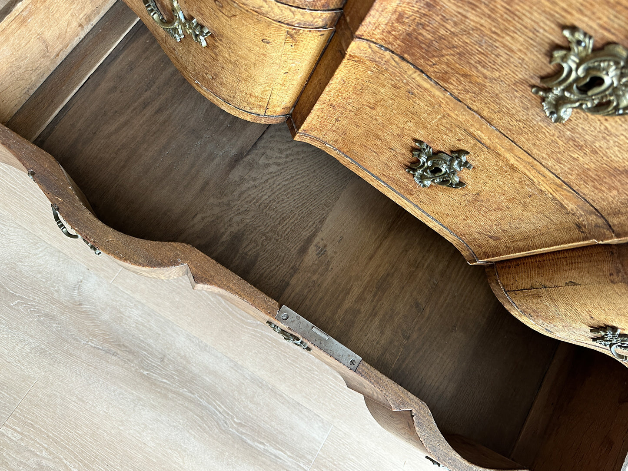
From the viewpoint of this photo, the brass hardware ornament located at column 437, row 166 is 60.4 centimeters away.
